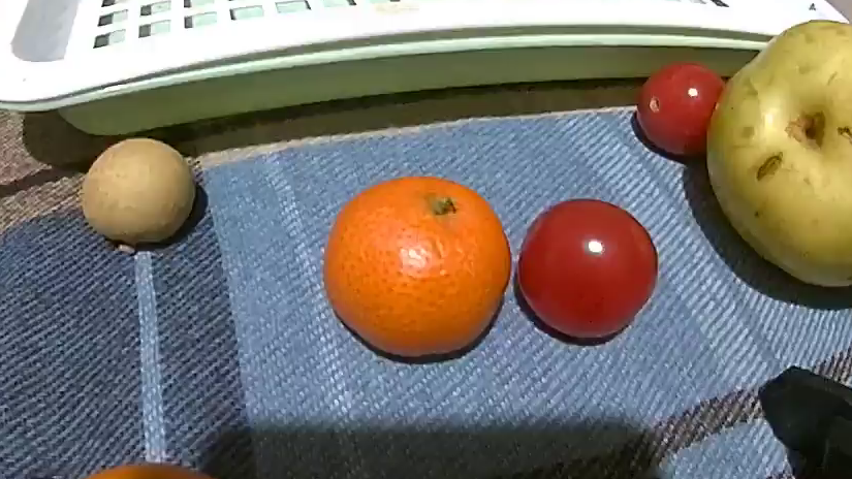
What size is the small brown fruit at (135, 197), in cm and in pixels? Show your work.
Actual span ≈ 2.6 cm
Endpoints: (109, 240), (169, 145)
Apparent span = √((169 - 109)² + (240 - 145)²) = 112 px
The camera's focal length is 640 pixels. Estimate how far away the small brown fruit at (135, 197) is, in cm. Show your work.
Depth = focal length × actual span / apparent span = 640 × 2.6 / 112 = 14.9 cm
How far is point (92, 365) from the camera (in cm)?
12.9
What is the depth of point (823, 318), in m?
0.137
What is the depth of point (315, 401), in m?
0.125
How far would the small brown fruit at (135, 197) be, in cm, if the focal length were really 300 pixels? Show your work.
Depth = focal length × actual span / apparent span = 300 × 2.6 / 112 = 7.0 cm
